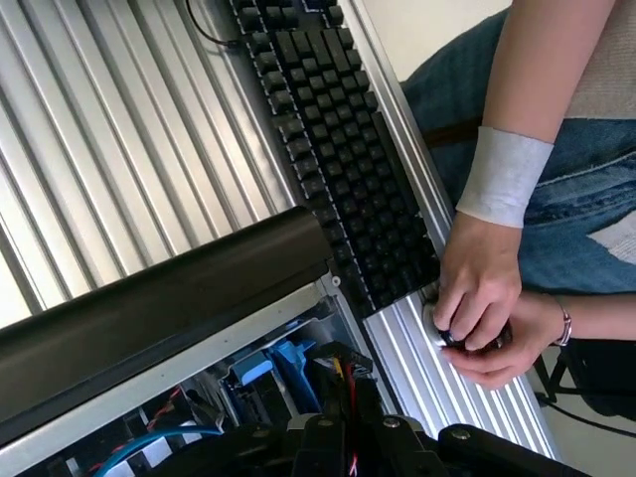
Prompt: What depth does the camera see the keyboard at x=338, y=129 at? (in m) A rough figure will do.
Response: About 0.39 m.

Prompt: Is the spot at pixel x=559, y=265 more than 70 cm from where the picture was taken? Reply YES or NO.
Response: NO.

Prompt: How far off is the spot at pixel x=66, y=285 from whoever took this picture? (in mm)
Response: About 294 mm.

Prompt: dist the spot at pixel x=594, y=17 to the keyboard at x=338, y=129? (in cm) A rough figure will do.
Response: About 23 cm.

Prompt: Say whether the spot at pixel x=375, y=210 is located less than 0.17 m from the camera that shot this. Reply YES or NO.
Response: NO.

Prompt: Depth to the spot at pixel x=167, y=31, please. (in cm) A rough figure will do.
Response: About 36 cm.

